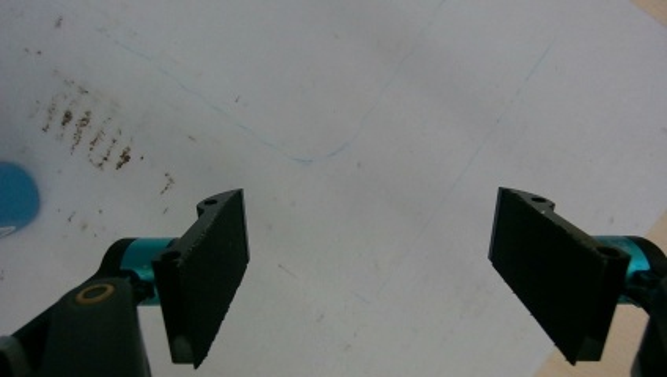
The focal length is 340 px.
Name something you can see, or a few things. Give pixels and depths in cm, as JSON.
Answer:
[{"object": "bottle", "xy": [16, 197], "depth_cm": 21.6}]

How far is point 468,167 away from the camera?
0.22 meters

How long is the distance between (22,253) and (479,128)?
0.32 metres

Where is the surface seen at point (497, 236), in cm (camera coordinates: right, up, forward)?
(5.5, -1.6, 11.4)

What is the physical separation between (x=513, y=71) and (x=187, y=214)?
232 millimetres

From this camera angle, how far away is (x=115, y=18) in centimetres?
21.9

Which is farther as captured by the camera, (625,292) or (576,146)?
(576,146)

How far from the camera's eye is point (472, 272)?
9.02 inches

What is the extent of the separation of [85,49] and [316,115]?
0.513ft

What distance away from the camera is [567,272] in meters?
0.07

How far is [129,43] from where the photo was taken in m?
0.22

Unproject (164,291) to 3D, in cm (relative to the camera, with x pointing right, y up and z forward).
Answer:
(-3.2, -2.0, 6.5)

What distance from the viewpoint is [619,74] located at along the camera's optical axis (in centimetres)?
21.7

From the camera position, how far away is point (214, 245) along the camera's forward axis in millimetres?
81

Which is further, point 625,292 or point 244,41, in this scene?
point 244,41

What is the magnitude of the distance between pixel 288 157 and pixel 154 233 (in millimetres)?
104

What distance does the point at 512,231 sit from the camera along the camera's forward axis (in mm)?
99
